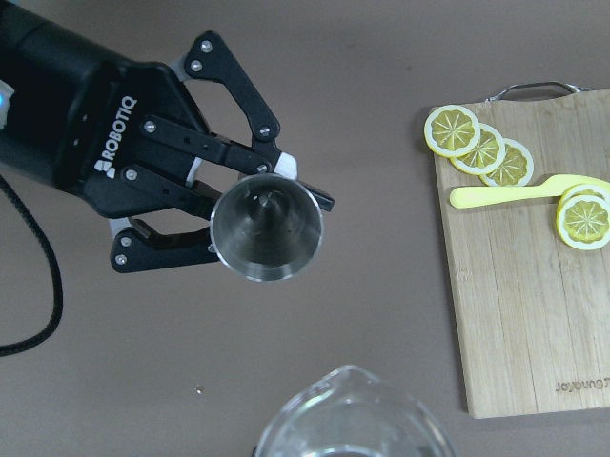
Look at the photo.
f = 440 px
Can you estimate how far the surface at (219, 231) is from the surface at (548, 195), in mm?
around 399 mm
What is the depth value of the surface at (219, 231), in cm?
around 18.9 cm
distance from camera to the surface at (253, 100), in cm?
around 21.8 cm
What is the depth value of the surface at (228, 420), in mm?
around 467 mm
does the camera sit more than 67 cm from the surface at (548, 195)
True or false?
false
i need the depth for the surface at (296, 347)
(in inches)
around 18.7 in
